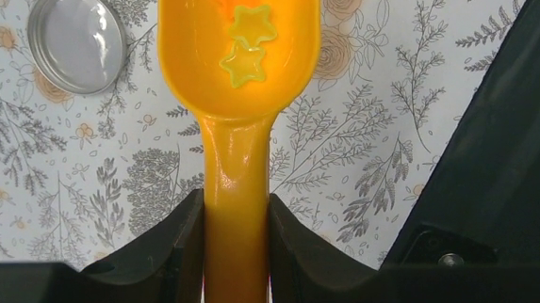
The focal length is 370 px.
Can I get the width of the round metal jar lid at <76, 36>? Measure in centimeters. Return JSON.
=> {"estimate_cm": 8.8}
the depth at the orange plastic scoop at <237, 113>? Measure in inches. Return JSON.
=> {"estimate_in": 4.7}
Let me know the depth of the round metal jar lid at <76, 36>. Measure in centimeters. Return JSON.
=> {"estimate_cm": 31.1}
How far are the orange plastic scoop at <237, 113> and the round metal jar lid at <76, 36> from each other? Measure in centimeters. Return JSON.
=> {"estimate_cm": 25.1}
